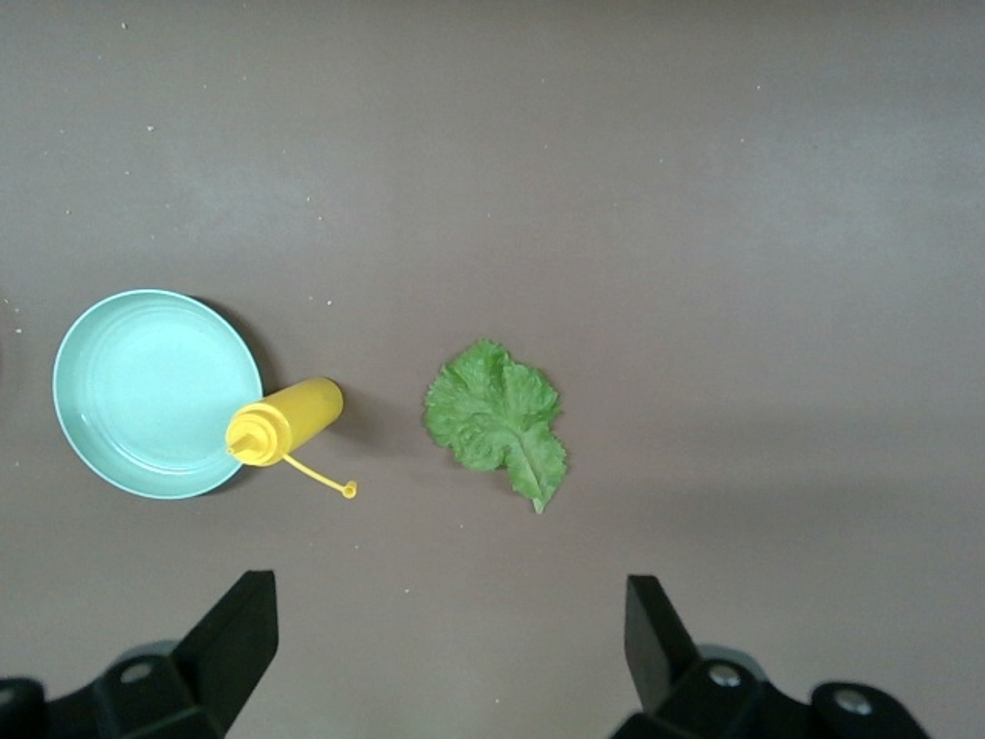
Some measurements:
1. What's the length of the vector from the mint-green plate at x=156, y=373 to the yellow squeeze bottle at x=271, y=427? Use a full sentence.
The 3D distance between the mint-green plate at x=156, y=373 and the yellow squeeze bottle at x=271, y=427 comes to 23 centimetres.
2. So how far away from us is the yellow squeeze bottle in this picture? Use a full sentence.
The range from the camera to the yellow squeeze bottle is 42 centimetres.
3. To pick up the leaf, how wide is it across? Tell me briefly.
The leaf is roughly 14 centimetres across.
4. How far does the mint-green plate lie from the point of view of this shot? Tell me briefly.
The mint-green plate sits 57 centimetres from the camera.
